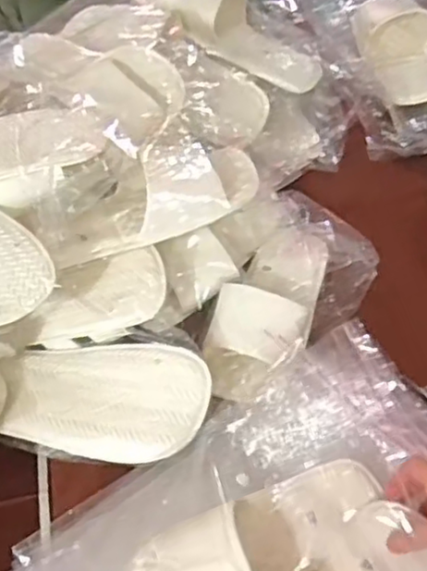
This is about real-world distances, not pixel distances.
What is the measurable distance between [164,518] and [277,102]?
1.752 ft

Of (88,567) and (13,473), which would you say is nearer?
(88,567)

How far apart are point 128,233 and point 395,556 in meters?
0.382

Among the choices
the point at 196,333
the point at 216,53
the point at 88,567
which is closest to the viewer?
the point at 88,567

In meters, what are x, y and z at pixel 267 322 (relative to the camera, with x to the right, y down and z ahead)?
(0.054, 0.038, 0.661)

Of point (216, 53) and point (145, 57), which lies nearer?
point (145, 57)

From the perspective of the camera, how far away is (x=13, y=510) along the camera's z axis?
617mm

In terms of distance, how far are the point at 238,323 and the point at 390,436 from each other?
182mm

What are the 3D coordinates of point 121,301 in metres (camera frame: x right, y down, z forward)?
(-0.089, 0.016, 0.642)

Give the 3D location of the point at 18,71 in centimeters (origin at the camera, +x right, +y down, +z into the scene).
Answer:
(-20.5, -22.3, 72.0)

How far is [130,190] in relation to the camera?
27.85 inches

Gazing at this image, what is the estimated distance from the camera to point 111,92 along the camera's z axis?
0.694 meters

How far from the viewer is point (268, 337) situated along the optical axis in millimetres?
654

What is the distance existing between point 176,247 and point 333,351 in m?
0.197

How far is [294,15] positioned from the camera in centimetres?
101.7

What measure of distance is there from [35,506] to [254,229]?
1.263 feet

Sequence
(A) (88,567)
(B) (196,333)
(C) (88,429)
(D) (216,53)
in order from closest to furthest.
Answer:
(A) (88,567), (C) (88,429), (B) (196,333), (D) (216,53)

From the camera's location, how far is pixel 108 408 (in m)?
0.619

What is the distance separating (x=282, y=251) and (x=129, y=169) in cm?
18.8

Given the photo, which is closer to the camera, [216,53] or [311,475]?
[311,475]

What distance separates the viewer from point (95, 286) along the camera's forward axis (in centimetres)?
66.2

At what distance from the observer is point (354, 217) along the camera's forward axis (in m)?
0.785

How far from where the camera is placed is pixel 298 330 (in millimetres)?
670
